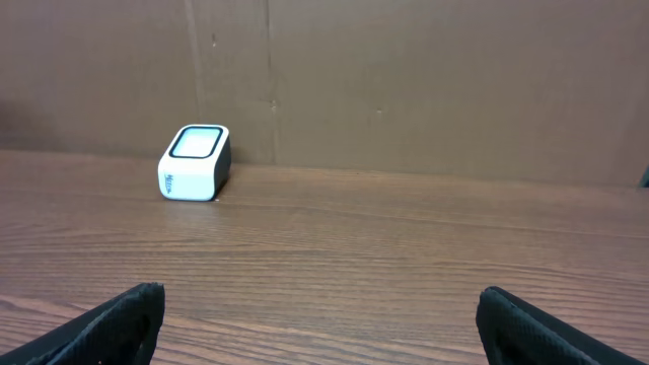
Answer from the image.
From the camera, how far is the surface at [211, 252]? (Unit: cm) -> It's roughly 40.0 centimetres from the lens.
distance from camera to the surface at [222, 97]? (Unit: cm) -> It's roughly 60.8 centimetres from the lens.
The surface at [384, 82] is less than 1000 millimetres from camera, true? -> Yes
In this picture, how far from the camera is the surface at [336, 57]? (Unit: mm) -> 550 millimetres or so.
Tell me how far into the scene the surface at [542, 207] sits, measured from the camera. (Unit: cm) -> That's 50.9 centimetres.
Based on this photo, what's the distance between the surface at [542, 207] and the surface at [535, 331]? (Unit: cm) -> I'd say 53.2 centimetres.
